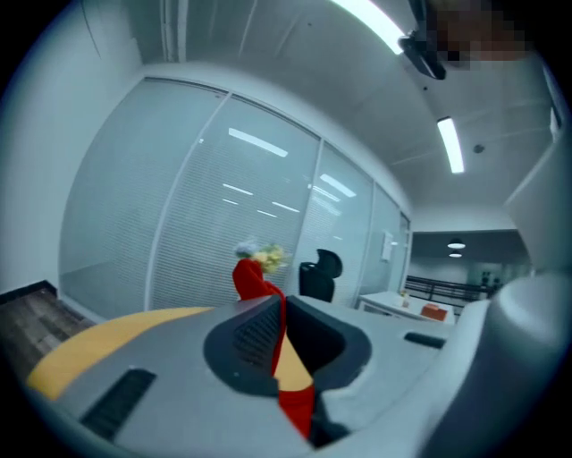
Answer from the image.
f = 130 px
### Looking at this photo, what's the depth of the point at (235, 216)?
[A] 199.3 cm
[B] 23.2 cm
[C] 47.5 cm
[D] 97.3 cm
[D]

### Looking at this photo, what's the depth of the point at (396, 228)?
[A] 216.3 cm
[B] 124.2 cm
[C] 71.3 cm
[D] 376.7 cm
[A]

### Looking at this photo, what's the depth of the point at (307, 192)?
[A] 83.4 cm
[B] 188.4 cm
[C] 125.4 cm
[C]

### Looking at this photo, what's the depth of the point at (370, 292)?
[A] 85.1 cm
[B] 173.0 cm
[B]

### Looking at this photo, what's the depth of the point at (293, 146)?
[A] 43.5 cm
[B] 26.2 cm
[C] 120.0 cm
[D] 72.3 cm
[C]

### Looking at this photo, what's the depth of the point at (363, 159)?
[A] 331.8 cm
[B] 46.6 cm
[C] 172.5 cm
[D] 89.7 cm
[C]

